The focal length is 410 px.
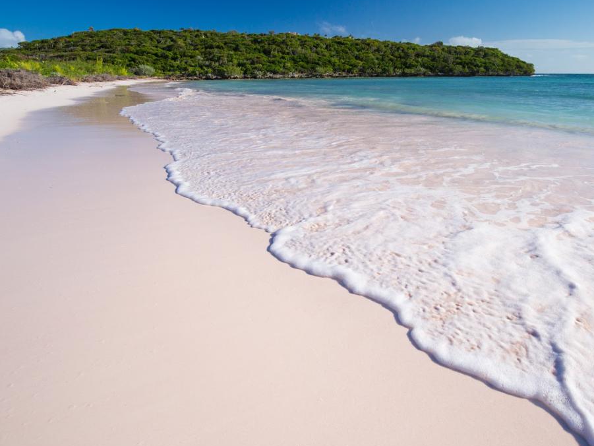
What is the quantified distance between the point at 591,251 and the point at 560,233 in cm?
34

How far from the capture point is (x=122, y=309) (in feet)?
7.62

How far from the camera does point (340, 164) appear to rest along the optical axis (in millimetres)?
5516

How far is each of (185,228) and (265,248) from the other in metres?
0.78

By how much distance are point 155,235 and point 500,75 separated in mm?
82800

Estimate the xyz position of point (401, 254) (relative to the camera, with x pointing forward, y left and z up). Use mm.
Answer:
(2795, -737, -221)

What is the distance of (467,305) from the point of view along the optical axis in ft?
7.12

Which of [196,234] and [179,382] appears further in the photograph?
[196,234]

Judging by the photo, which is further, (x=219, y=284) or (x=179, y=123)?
(x=179, y=123)

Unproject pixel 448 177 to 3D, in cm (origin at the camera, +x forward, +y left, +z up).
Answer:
(471, -182, 54)

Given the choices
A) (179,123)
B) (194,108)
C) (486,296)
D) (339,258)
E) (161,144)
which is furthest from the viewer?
(194,108)

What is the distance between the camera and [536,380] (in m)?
1.64

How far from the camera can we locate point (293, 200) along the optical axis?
406 centimetres

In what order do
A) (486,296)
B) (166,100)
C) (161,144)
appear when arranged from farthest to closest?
1. (166,100)
2. (161,144)
3. (486,296)

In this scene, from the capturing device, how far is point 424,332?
1.99 meters

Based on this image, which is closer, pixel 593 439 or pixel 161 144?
pixel 593 439

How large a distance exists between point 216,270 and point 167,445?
133 cm

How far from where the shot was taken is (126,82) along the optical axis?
3560 centimetres

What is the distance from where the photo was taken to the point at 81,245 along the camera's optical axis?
3.16 m

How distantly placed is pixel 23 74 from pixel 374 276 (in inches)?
851

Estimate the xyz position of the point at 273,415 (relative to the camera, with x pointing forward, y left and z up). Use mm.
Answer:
(1591, 88, -753)

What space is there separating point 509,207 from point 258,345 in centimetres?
284

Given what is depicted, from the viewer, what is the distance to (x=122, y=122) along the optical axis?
10.3 metres
